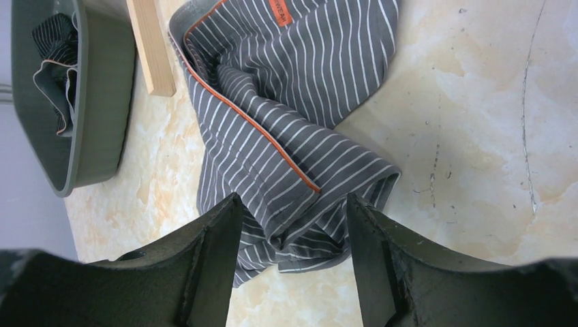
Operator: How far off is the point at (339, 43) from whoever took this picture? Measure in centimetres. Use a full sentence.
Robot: Looking through the camera, the point at (339, 43) is about 17.1 centimetres away.
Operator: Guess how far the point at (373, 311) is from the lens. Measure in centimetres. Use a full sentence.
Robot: From where the picture was taken, the point at (373, 311) is about 10.0 centimetres away.
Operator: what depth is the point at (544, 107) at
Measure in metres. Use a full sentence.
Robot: Measured from the camera, the point at (544, 107) is 0.122 metres away.
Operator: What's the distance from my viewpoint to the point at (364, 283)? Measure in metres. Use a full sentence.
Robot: Measured from the camera, the point at (364, 283) is 0.113 metres away.
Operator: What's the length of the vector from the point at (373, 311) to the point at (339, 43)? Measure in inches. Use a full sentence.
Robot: The segment joining the point at (373, 311) and the point at (339, 43) has a length of 5.5 inches.
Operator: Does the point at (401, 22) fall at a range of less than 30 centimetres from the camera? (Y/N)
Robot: Y
